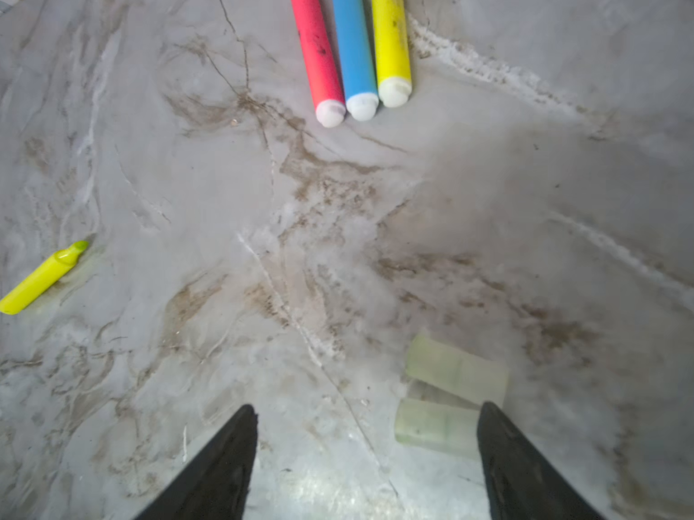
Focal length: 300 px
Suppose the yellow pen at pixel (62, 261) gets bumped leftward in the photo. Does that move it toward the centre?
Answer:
no
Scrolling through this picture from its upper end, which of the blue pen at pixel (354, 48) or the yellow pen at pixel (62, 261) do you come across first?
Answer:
the blue pen
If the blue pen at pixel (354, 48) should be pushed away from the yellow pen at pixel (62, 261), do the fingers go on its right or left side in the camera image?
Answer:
left
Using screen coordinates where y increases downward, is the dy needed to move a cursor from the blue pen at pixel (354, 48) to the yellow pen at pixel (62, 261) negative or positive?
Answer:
positive
